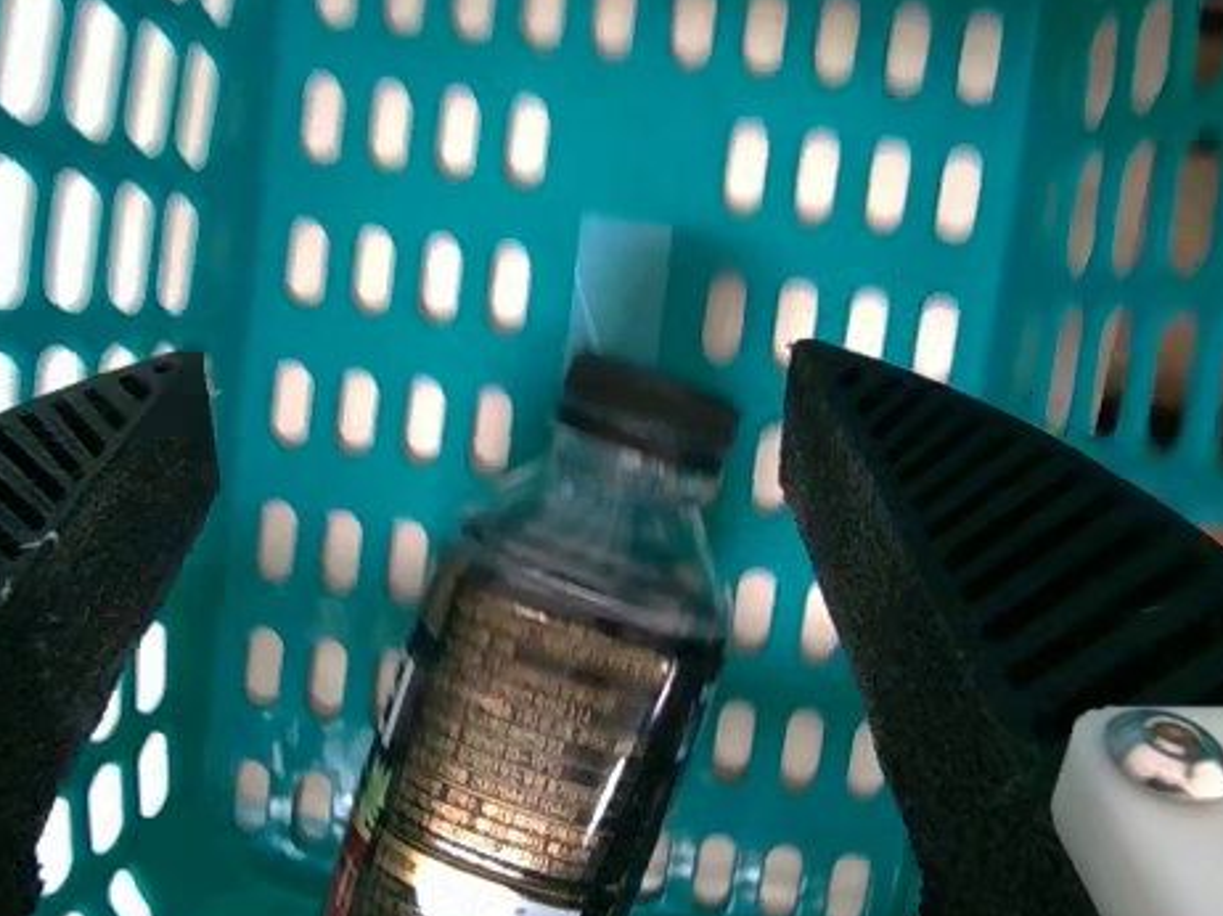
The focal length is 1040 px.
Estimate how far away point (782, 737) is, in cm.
27.3
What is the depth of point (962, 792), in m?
0.083
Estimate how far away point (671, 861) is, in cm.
28.0
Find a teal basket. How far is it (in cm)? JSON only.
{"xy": [379, 83], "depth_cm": 26.2}
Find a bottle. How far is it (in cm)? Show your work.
Position in the image: (559, 665)
Edge pixels: (401, 669), (681, 768)
Size in the image = sqrt((681 - 401)^2 + (768 - 669)^2) = 297 px
True size: about 6.1 cm
Depth = focal length * true size / size in the image = 1040 * 6.1 / 297 = 21.4 cm
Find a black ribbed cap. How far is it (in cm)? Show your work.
Position in the image: (620, 401)
Edge pixels: (565, 381), (732, 441)
Size in the image = sqrt((732 - 565)^2 + (441 - 381)^2) = 177 px
True size: about 3.8 cm
Depth = focal length * true size / size in the image = 1040 * 3.8 / 177 = 22.3 cm
